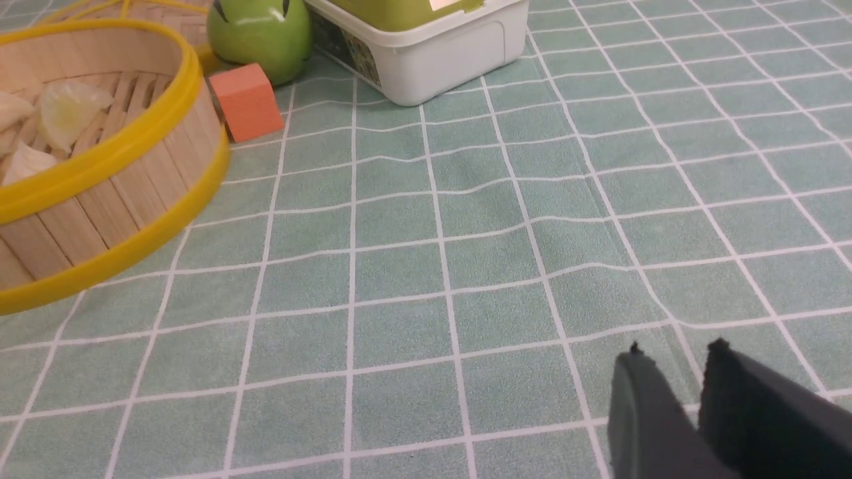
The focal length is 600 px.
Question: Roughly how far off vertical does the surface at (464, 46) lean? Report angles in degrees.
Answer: 8 deg.

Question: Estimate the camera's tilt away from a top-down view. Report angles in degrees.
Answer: 48 deg.

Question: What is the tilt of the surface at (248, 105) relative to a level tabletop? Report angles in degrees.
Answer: 90 deg.

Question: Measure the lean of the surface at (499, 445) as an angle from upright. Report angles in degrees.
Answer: 90 deg.

